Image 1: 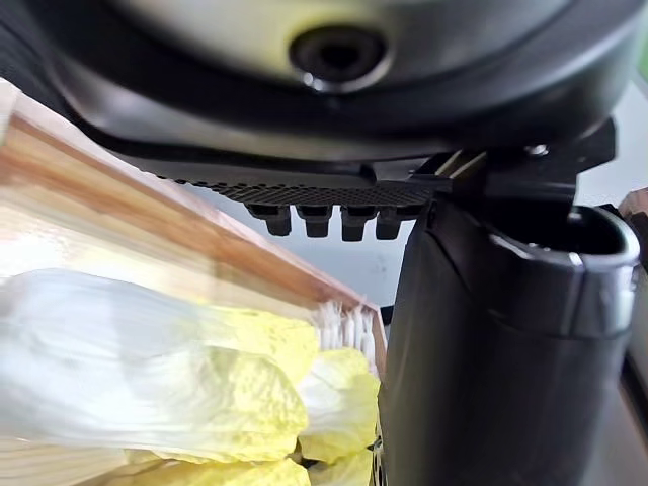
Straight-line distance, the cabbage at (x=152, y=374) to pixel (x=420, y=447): 14.3 centimetres.
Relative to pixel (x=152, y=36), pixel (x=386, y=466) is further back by 3.8 centimetres.
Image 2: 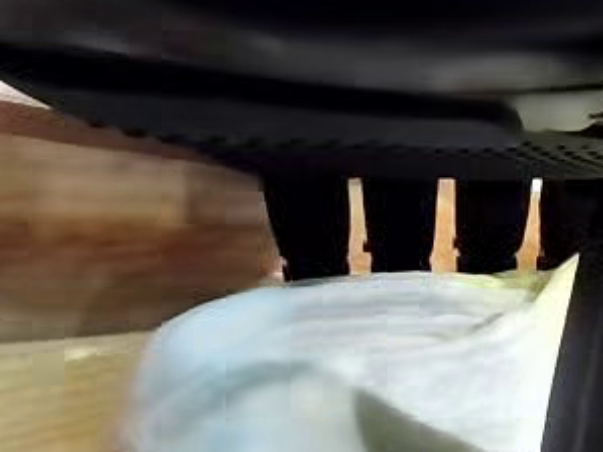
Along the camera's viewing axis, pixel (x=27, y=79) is 6.5 centimetres out.
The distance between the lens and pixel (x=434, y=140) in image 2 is 6.6 centimetres.
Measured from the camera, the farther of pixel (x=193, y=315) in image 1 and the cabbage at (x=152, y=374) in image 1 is pixel (x=193, y=315) in image 1.
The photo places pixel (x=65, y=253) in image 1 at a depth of 17.7 centimetres.
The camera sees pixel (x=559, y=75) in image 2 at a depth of 4.8 centimetres.
